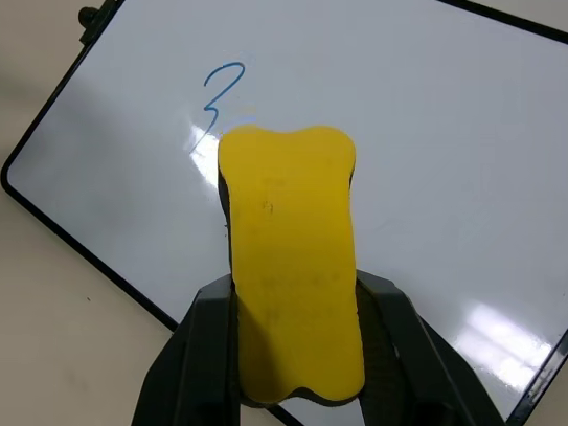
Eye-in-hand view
2 inches wide hole, the yellow eraser pass or not
Yes or no?
Answer:
Yes
How long is the yellow eraser in actual size, in inches?
Answer:
Maybe 2.3 inches.
